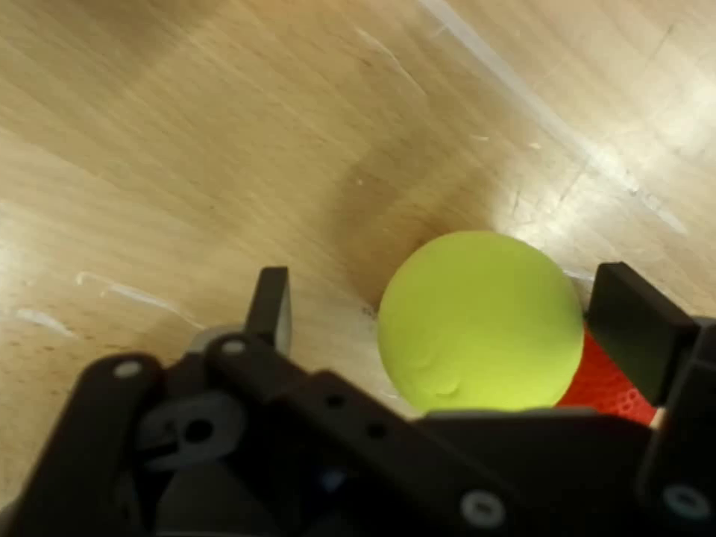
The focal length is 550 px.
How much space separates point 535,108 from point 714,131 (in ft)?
0.22

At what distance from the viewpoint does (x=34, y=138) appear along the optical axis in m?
0.17

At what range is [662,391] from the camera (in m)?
0.13

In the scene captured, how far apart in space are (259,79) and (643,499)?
0.15 meters

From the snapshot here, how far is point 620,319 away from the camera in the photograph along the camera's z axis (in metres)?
0.14

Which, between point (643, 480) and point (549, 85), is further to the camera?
point (549, 85)

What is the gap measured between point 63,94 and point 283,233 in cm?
7.7

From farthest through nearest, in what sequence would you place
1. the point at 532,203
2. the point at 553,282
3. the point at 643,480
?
the point at 532,203 → the point at 553,282 → the point at 643,480

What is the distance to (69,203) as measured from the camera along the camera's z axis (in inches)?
6.81

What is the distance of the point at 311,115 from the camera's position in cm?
17.3

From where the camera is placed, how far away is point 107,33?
0.520 ft

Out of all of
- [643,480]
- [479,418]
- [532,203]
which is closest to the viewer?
[643,480]

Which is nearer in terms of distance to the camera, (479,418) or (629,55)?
(479,418)

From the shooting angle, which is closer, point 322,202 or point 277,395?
point 277,395

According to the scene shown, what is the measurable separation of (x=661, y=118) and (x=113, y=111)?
0.18 meters

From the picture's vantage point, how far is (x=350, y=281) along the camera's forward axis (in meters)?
0.19

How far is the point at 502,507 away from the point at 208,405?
0.06 metres

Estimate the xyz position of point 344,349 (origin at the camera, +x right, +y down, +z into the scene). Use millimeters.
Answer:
(-5, 30, 202)

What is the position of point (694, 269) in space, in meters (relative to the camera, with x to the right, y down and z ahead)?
(0.129, 0.000, 0.210)

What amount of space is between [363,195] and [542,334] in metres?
0.07

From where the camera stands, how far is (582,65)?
178mm

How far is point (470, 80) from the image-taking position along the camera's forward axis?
17.5 cm

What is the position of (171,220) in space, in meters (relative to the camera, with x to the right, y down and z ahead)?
(-0.061, -0.016, 0.178)
